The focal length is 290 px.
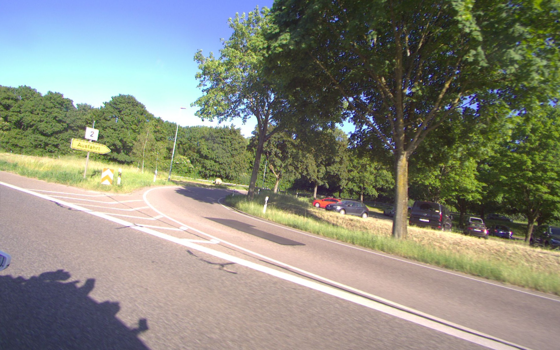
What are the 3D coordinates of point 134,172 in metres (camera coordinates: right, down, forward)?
(-15.69, -1.05, 30.88)

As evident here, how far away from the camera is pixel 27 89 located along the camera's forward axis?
6757 cm

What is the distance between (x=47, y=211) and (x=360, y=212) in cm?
2212

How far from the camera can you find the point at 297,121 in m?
17.5

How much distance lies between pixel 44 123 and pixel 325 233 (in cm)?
7292

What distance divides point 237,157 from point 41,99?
44.5 metres

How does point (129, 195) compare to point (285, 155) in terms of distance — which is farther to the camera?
point (285, 155)

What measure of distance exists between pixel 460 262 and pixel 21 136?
81.7 m

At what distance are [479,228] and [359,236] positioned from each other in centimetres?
2165

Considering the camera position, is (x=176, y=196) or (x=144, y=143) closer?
(x=176, y=196)

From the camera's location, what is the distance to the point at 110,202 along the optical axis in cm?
1112

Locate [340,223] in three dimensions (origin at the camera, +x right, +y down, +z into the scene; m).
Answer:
(3.06, 2.03, 14.89)

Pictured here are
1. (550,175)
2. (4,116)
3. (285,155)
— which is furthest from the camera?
(4,116)

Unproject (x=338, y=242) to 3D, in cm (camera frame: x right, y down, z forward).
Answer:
(211, 212, 1061)

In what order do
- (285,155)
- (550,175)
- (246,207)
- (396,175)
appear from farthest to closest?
1. (285,155)
2. (550,175)
3. (246,207)
4. (396,175)

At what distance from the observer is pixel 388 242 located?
32.7 ft

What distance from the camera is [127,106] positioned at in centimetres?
6628

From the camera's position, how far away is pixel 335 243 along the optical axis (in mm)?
10101

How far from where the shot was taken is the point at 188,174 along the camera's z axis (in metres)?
73.4

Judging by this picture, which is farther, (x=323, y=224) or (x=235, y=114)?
(x=235, y=114)

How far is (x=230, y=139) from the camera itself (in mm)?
75196

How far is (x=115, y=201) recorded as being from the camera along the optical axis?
38.3ft

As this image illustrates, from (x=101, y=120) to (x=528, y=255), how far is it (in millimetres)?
73741
